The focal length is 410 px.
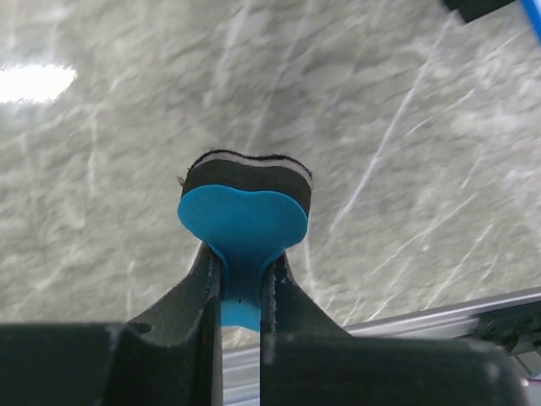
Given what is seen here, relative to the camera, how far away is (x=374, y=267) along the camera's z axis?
0.994 ft

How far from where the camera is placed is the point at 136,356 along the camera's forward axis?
38 mm

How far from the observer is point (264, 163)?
0.118 metres

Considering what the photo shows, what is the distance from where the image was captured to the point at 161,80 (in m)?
0.192

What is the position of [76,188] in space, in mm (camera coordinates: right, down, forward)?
(-101, -8, 212)

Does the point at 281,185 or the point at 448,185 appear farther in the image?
the point at 448,185

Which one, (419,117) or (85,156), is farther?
(419,117)

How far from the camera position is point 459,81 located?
0.759ft

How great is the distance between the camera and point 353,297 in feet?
1.040

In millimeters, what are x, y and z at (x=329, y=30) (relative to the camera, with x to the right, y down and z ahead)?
(29, -84, 198)

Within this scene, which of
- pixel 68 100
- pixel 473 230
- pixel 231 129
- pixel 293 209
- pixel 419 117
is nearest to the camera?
pixel 293 209

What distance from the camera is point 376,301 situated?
1.072 ft

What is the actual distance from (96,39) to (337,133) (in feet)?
0.427

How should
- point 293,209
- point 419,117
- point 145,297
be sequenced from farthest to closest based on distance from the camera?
point 145,297 > point 419,117 > point 293,209

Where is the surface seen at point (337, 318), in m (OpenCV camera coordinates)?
(0.054, 0.093, 0.327)

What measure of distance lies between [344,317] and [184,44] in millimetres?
240

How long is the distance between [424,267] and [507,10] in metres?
0.183

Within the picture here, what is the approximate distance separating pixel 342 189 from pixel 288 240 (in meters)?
0.146

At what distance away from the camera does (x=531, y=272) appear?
0.358 meters

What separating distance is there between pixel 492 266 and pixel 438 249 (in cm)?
6.7

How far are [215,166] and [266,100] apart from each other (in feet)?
0.345

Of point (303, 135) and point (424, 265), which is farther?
point (424, 265)

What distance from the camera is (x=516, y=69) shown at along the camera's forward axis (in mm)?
236
